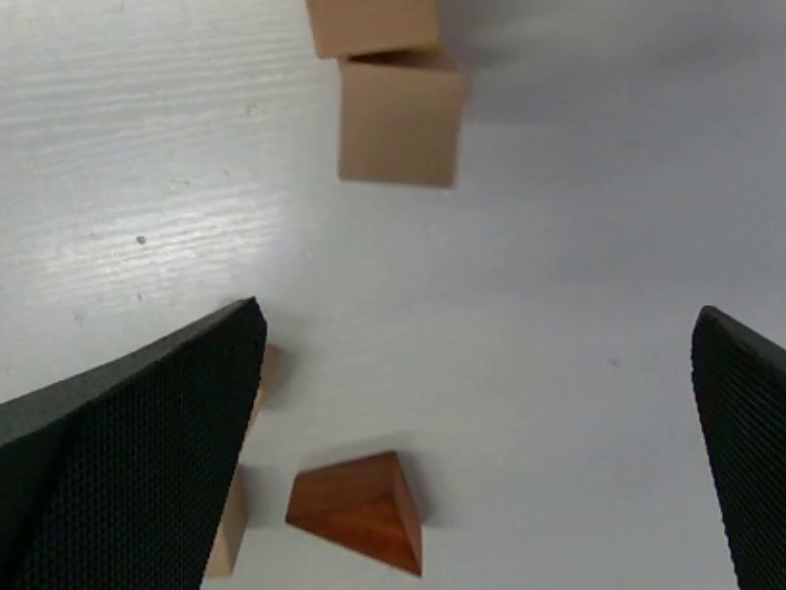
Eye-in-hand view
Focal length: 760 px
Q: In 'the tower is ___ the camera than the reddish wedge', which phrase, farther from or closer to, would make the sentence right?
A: closer to
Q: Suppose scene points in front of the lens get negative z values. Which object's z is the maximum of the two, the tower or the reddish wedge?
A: the tower
